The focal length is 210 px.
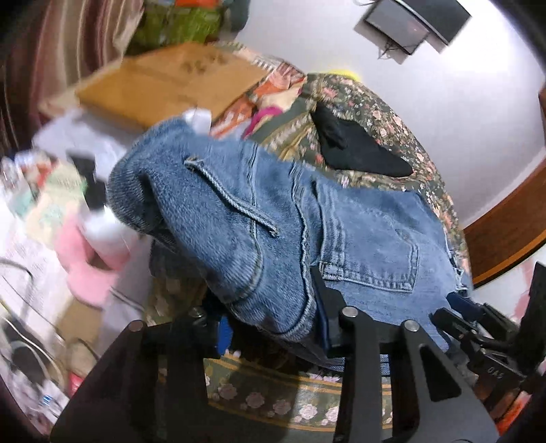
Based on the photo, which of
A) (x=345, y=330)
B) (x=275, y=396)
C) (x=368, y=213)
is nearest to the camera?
(x=345, y=330)

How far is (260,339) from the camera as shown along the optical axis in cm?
11.5

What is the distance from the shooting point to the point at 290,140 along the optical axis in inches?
11.45

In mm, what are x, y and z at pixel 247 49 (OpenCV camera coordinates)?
(-125, -787, 726)

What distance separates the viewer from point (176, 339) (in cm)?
5.7

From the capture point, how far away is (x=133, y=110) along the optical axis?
0.265m

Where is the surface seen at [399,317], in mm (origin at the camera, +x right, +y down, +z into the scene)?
(99, 77, 133)

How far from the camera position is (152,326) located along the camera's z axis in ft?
0.217

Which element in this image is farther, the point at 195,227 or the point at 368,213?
the point at 368,213

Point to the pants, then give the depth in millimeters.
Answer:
(273, 232), 100 millimeters

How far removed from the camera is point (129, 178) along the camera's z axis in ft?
0.216

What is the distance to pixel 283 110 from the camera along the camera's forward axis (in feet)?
1.184

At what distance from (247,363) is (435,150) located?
204.3 centimetres

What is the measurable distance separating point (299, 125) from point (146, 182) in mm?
354

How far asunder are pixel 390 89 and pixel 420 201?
144.3 cm

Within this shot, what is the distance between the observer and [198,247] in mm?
71

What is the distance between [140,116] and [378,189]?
1.254 ft

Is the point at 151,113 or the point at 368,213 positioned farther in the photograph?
the point at 151,113
